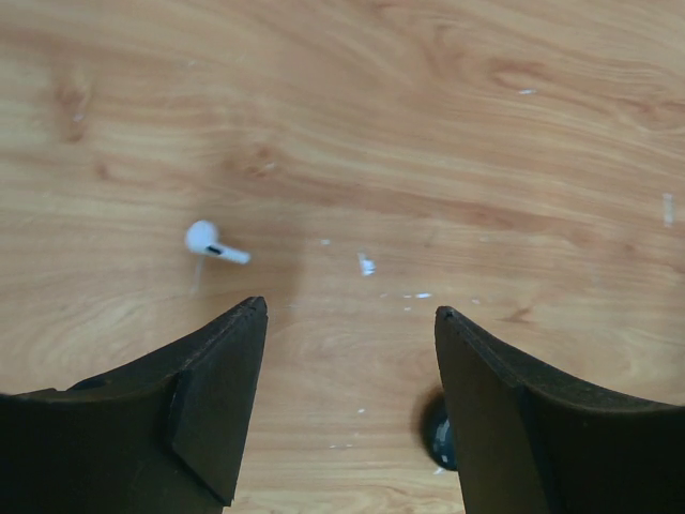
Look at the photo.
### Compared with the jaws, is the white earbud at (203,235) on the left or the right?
left

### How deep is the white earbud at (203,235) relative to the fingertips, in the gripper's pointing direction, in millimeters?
59 mm

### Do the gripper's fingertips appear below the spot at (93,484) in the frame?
no

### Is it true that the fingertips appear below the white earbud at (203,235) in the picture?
yes

